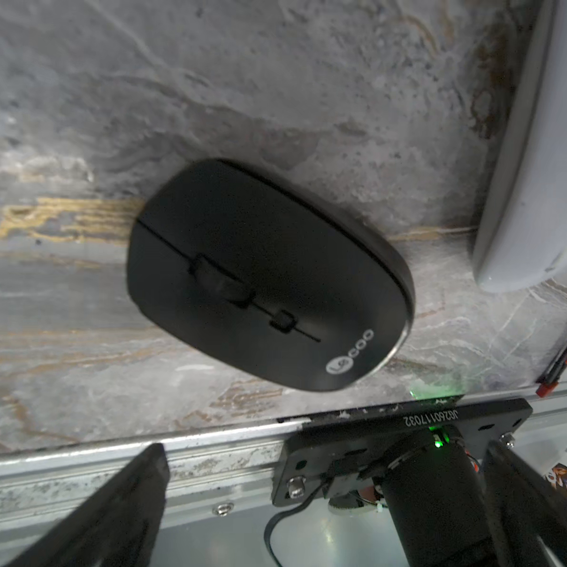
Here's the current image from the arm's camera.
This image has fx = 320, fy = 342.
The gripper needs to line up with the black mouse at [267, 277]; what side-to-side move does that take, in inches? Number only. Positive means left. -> 0.7
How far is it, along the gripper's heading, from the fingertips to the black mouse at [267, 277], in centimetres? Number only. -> 1.7
